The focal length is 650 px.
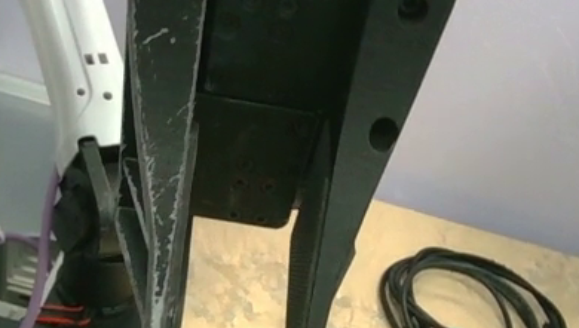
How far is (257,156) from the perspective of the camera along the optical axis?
0.211 m

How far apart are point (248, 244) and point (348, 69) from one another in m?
0.466

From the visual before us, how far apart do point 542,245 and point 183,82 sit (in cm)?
70.4

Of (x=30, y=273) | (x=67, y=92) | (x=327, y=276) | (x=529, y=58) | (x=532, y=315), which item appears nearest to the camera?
(x=327, y=276)

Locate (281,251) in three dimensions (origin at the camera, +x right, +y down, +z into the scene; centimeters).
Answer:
(-1.0, 8.7, 63.5)

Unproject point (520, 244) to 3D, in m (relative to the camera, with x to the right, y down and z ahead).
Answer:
(0.264, 0.095, 0.773)

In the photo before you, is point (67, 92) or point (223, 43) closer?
point (223, 43)

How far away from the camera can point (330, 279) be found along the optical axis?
0.172 metres

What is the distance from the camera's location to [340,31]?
18.3cm

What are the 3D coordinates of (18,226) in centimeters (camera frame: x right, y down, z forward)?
(-23.9, 5.4, 54.4)

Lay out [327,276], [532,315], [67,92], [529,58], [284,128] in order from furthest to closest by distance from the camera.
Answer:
[529,58] → [532,315] → [67,92] → [284,128] → [327,276]

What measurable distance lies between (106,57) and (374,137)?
1.046ft

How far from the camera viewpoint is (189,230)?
0.176 m

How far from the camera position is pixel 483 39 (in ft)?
2.269

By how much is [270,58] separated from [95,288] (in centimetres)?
33.9

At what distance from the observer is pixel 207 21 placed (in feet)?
0.588

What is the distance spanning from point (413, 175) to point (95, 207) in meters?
0.447

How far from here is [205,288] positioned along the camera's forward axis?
0.562 m

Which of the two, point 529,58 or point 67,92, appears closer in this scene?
point 67,92

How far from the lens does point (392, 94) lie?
177mm

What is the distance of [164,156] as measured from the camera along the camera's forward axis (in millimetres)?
168

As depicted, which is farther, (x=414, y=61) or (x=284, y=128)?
(x=284, y=128)

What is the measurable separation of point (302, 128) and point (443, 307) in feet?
1.568
